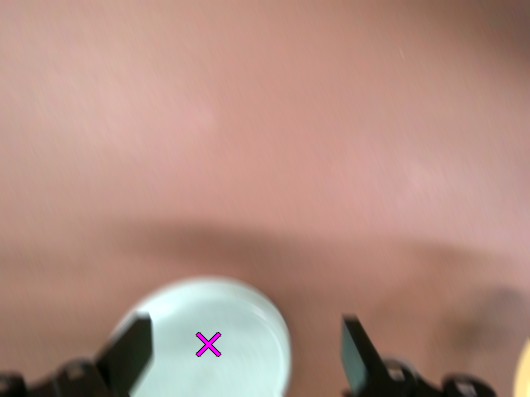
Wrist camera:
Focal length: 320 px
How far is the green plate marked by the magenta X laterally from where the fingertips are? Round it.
4 centimeters left
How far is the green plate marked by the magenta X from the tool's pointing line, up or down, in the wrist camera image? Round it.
7 centimeters down
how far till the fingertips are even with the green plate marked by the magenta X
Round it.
11 centimeters
